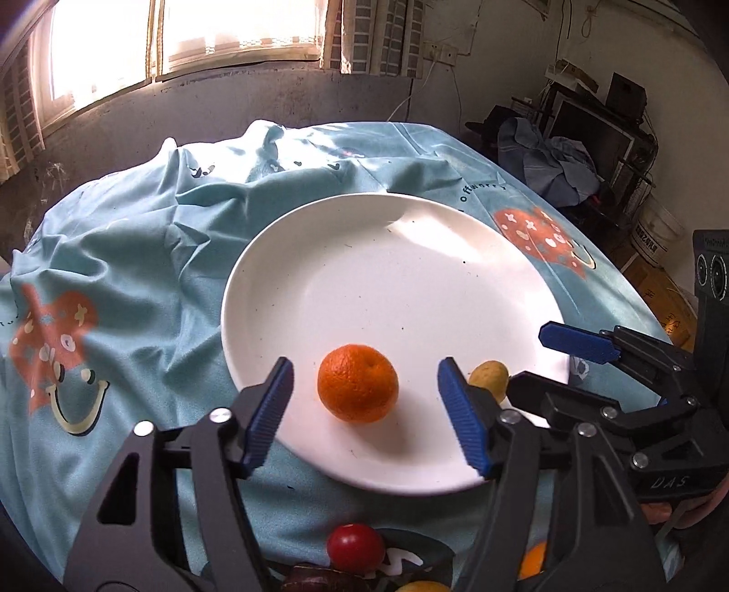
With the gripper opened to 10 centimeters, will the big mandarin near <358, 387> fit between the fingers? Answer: yes
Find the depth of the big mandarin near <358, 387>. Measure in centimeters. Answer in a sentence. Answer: From where the picture was taken, the big mandarin near <358, 387> is about 13.1 centimeters away.
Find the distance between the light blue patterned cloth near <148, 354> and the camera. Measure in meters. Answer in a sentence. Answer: The z-distance from the camera to the light blue patterned cloth near <148, 354> is 0.146 meters.
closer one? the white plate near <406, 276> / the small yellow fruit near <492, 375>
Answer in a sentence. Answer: Between the white plate near <406, 276> and the small yellow fruit near <492, 375>, the one closer to the camera is the small yellow fruit.
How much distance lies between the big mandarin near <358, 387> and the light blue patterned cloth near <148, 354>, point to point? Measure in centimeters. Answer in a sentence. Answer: From the big mandarin near <358, 387> to the light blue patterned cloth near <148, 354> it is 14.6 centimeters.
